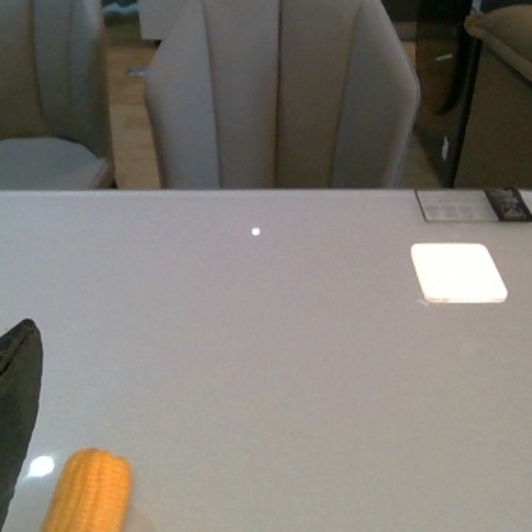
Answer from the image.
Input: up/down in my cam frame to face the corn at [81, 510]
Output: It has to go down to point at the corn at [81, 510].
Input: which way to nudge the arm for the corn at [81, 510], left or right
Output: Looks like left.
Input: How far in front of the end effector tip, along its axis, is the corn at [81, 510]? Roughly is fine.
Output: 16 cm forward.
